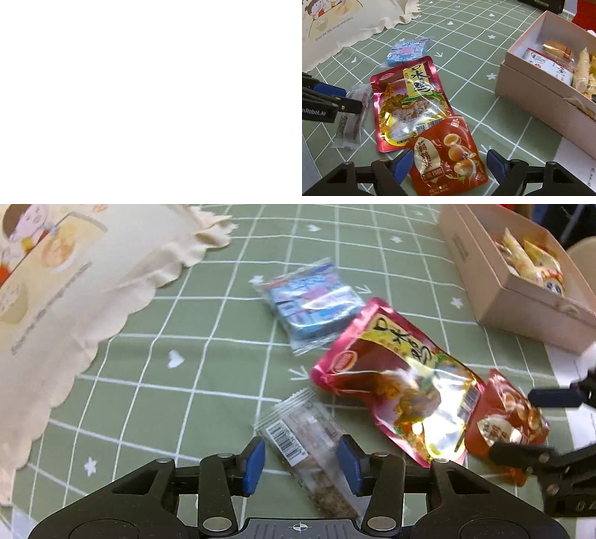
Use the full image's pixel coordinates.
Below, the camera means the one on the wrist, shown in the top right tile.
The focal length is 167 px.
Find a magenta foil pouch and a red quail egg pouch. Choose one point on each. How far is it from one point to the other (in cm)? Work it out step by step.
Magenta foil pouch: at (409, 100), depth ≈ 19.7 cm
Red quail egg pouch: at (447, 158), depth ≈ 15.1 cm
Offset across the image ≈ 7.3 cm
Depth offset = 19.7 - 15.1 = 4.6 cm
Total distance = sqrt(offset across the image^2 + depth offset^2) = sqrt(7.3^2 + 4.6^2) = 8.6 cm
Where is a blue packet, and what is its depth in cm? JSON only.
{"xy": [407, 51], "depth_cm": 25.4}
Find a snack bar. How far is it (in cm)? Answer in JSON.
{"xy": [351, 118], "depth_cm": 20.4}
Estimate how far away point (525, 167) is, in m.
0.084
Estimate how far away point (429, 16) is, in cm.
35.1
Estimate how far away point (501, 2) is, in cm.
38.9
